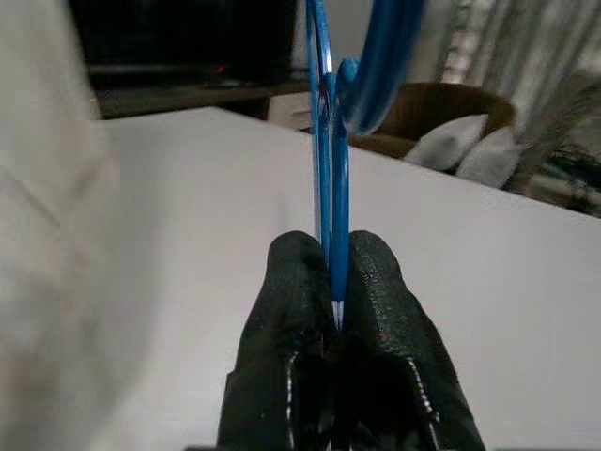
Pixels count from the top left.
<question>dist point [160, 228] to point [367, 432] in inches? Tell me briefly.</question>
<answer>The distance of point [160, 228] from point [367, 432] is about 12.6 inches.</answer>
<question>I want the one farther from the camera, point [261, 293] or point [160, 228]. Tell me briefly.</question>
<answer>Of point [261, 293] and point [160, 228], the camera is farther from point [160, 228].</answer>
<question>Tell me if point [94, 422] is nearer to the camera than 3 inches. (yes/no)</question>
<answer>no</answer>
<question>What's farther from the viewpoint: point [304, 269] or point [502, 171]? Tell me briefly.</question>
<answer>Of point [304, 269] and point [502, 171], the more remote from the camera is point [502, 171].</answer>
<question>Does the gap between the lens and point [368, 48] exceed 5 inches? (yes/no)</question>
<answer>no</answer>
